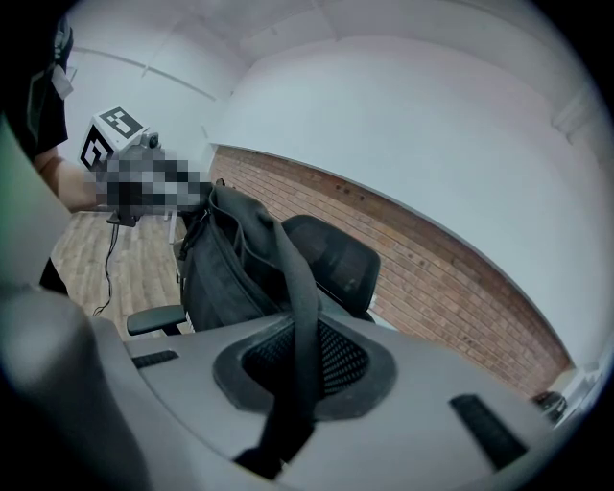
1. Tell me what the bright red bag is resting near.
The bag is black rather than bright red, and it is by a black office chair.
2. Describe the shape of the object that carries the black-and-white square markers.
It is shaped like a box or cube, with flat faces.
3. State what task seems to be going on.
A black bag on an office chair seems to be being handled with a gripper, perhaps to pack or move it.
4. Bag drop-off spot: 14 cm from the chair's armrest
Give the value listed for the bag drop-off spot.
14 cm
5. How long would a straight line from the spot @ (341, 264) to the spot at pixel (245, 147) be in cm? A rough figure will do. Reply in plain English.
I get 158 cm.
